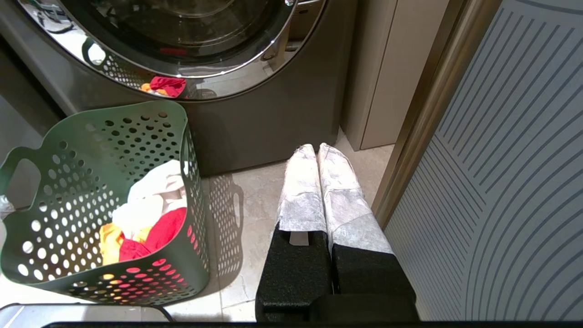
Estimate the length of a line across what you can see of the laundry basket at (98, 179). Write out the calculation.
Actual size ~ 38.9 cm
Endpoints: (95, 109), (106, 303)
Apparent size = sqrt((106 - 95)**2 + (303 - 109)**2) = 194 px
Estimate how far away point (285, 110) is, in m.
0.746
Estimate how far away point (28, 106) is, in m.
0.610
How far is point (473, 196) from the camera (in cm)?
36.3
